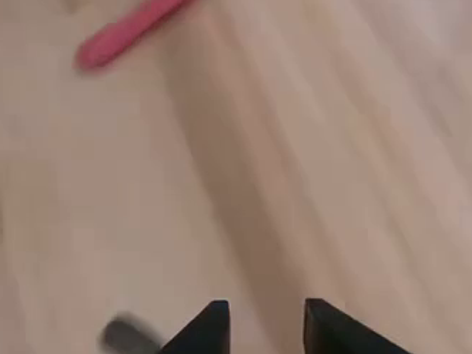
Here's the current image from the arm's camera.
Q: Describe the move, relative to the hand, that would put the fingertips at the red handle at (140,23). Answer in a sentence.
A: Travel 65 mm left, 79 mm up and 220 mm forward.
